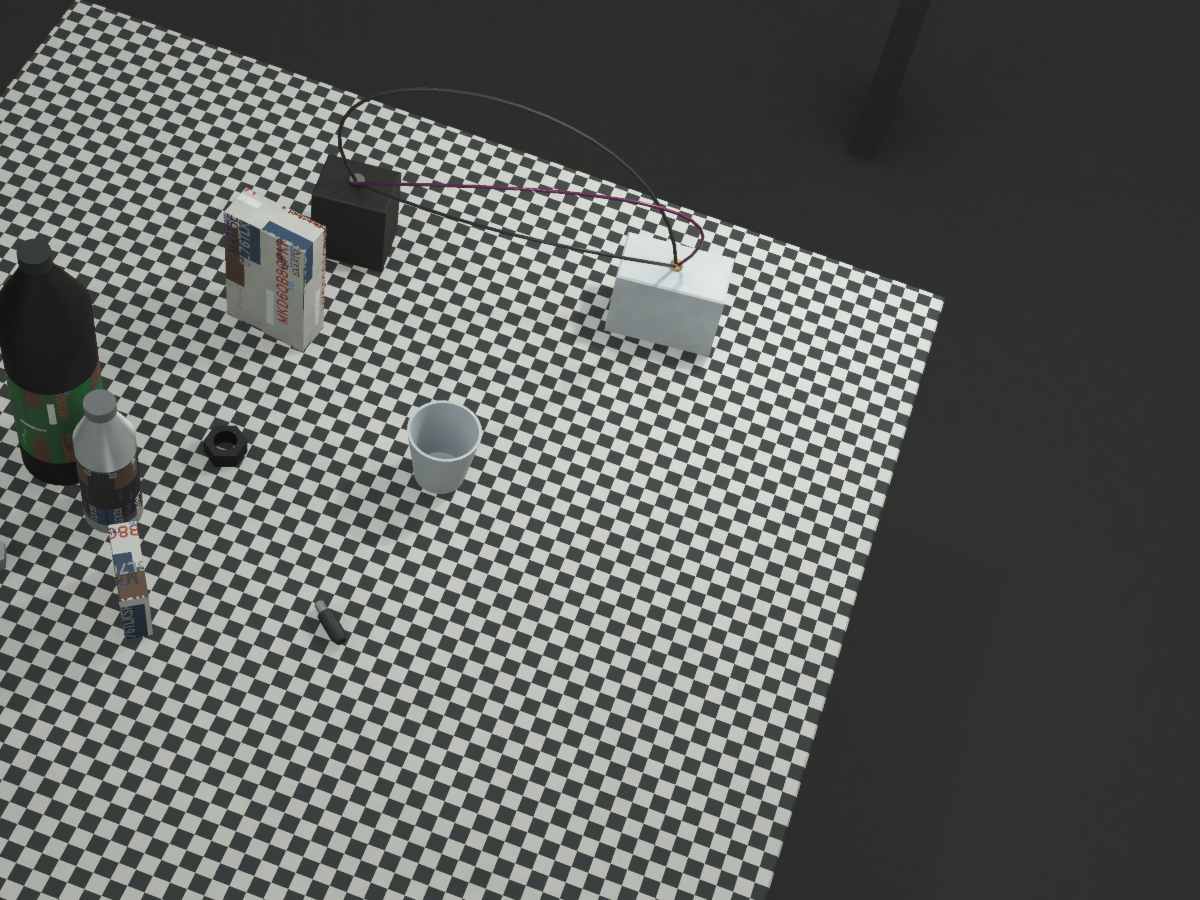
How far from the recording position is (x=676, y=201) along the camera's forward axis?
309.1 cm

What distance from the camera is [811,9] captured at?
3.409 m

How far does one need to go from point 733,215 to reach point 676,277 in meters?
1.068

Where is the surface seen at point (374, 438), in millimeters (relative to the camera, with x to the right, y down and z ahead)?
(-239, -12, 1991)

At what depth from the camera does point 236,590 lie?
6.115 feet

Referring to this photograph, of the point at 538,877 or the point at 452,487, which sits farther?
the point at 452,487

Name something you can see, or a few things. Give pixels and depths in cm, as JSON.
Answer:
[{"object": "nut", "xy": [222, 437], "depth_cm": 195.4}, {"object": "bottle", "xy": [47, 360], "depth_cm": 173.8}]

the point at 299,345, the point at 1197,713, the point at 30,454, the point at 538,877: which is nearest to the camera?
the point at 538,877

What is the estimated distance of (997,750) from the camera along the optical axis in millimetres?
2585

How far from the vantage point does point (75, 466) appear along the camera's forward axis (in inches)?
74.16

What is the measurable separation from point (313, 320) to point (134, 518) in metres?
0.298

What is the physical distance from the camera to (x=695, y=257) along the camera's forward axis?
2071 mm

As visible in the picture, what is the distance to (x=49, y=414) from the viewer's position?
5.922 feet

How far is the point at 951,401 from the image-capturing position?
292.9 centimetres

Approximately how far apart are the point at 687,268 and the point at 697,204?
105.6cm

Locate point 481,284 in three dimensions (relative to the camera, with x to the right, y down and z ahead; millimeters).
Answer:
(-134, -187, 2132)

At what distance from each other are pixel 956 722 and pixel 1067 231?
3.237 feet

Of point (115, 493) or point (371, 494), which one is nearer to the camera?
point (115, 493)
